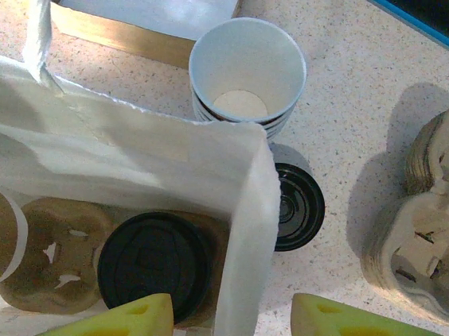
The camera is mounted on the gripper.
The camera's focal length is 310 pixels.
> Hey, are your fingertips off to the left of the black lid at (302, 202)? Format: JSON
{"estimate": true}
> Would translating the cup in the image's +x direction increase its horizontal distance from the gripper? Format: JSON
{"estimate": true}
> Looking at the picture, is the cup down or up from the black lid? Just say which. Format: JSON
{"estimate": "up"}
